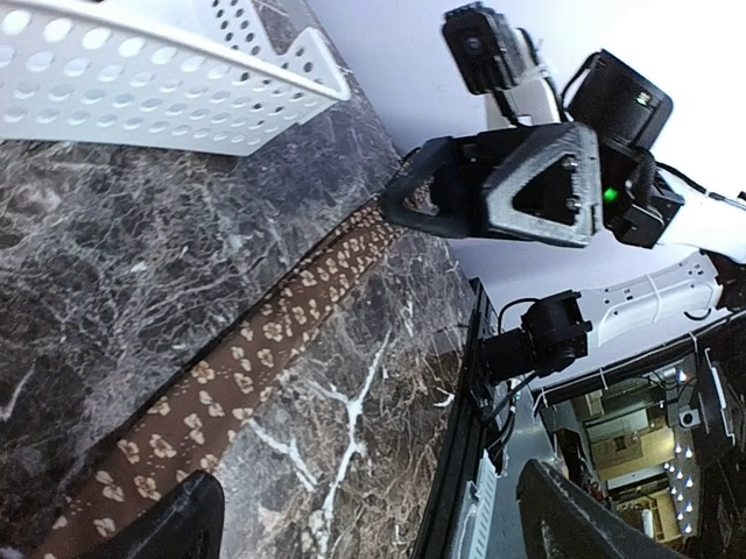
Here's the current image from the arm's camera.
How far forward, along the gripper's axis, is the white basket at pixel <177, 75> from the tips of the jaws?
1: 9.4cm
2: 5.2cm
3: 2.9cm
1

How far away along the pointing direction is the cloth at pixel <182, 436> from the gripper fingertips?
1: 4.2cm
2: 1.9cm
1

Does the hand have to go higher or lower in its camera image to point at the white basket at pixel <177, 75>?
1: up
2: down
1

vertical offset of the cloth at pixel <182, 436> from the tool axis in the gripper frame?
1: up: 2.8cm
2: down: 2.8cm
2

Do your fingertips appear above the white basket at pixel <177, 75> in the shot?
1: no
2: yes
1

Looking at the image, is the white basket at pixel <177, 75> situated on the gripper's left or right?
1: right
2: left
2

